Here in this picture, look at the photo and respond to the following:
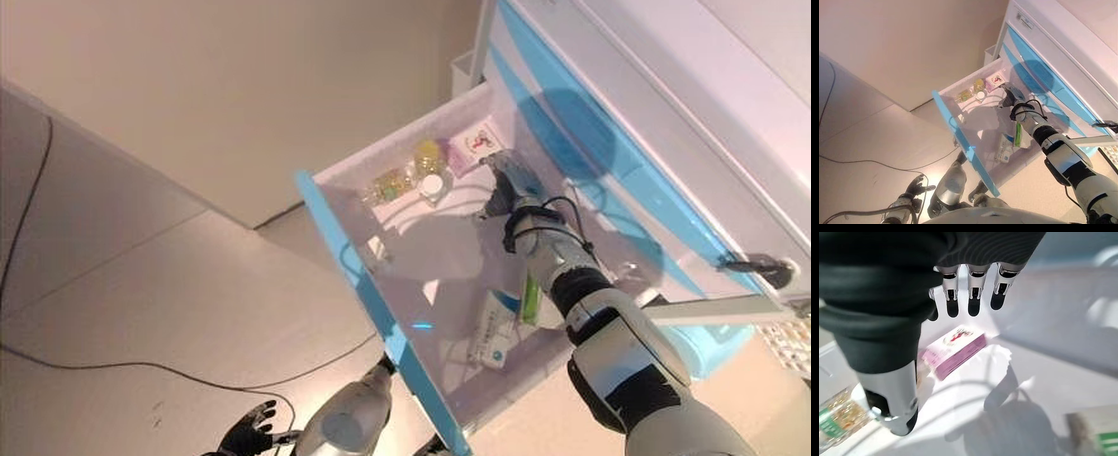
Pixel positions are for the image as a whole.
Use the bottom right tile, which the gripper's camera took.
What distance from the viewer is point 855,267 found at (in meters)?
0.041

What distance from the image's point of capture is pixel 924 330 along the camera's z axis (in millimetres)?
267

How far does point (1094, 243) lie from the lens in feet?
0.325
